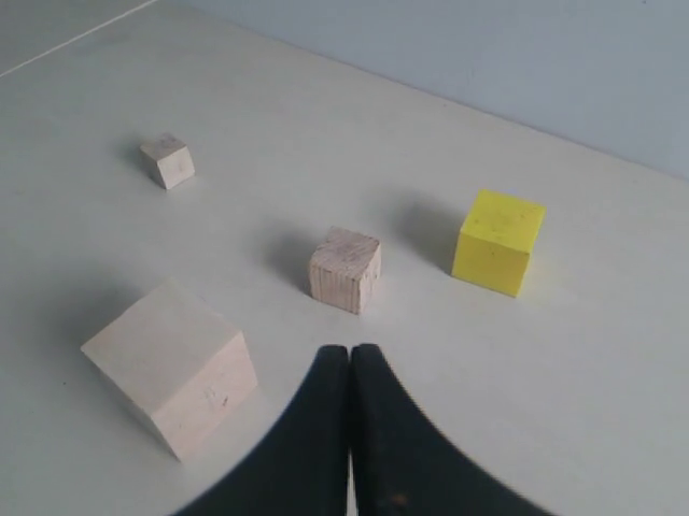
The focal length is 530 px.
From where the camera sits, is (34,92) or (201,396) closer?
(201,396)

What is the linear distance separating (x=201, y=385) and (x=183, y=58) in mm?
595

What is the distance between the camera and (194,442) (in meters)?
0.399

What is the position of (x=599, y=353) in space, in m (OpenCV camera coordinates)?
(0.211, 0.096, 0.441)

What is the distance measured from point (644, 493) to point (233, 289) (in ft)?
1.185

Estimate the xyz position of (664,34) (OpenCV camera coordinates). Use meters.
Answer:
(0.306, -0.192, 0.507)

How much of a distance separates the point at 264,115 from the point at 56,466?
0.460 m

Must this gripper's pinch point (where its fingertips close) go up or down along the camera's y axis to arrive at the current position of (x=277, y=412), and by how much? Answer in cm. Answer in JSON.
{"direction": "down", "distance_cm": 10.4}

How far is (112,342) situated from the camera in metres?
0.373

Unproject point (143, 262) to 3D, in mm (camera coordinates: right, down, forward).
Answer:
(-198, 26, 531)

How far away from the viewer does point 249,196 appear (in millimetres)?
592

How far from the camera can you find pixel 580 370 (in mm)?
431

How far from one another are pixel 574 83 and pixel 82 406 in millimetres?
578

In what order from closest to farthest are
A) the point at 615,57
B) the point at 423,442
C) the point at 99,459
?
1. the point at 423,442
2. the point at 99,459
3. the point at 615,57

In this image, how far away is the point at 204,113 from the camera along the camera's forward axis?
0.708 metres

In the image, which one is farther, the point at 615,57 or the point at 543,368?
the point at 615,57

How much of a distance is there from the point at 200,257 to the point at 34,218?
7.97 inches

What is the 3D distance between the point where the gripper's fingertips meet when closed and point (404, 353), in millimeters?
338

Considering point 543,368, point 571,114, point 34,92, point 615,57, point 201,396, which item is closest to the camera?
point 201,396

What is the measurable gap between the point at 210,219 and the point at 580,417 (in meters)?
0.393

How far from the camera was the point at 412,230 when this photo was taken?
1.792ft

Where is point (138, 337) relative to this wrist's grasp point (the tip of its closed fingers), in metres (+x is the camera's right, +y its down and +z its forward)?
(-0.145, 0.037, 0.255)

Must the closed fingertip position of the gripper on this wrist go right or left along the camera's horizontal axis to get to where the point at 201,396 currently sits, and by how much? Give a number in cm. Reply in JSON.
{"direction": "left", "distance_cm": 10.0}

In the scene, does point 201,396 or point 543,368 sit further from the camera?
point 543,368

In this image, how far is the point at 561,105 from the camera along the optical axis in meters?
0.615

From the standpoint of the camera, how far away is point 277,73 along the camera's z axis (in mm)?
769

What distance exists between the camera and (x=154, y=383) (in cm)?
35.2
